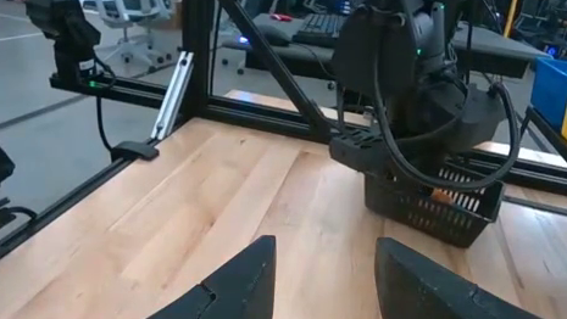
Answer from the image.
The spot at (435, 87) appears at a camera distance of 34.3 centimeters.
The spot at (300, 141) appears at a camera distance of 64.9 centimeters.
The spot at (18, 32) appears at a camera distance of 375.5 centimeters.
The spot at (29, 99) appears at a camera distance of 267.5 centimeters.
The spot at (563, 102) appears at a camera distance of 40.8 centimeters.
